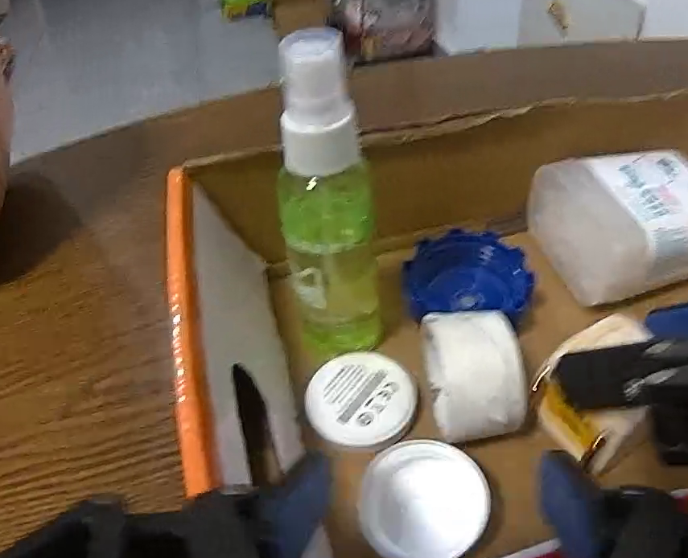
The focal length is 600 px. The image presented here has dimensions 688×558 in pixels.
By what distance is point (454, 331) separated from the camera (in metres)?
0.191

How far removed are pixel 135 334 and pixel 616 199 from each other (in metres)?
0.218

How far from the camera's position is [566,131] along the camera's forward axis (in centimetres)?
25.1

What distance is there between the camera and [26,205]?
34.0cm

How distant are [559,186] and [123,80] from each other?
2.237m

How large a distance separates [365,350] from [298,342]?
3.0 cm

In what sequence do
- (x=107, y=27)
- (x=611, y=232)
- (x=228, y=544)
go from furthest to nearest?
(x=107, y=27) > (x=611, y=232) > (x=228, y=544)

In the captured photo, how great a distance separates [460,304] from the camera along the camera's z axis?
0.758ft

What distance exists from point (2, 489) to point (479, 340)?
0.659 feet

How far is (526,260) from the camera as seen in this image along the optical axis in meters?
0.268

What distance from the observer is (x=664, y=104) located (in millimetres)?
251

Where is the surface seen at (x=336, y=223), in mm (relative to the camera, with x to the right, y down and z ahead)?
(-2, -18, 193)

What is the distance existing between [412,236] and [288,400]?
0.323ft

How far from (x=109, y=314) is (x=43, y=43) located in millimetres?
2944

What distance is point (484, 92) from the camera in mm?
379

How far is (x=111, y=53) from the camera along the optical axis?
2.328 m

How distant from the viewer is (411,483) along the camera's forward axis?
18.7cm

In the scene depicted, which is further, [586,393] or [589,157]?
[589,157]

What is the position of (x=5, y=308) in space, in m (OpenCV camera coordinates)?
(-0.180, 0.012, 0.280)

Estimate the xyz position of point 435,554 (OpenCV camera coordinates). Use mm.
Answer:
(27, 86, 172)

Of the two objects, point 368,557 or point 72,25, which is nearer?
point 368,557

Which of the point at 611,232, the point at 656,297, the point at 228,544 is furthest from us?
the point at 656,297
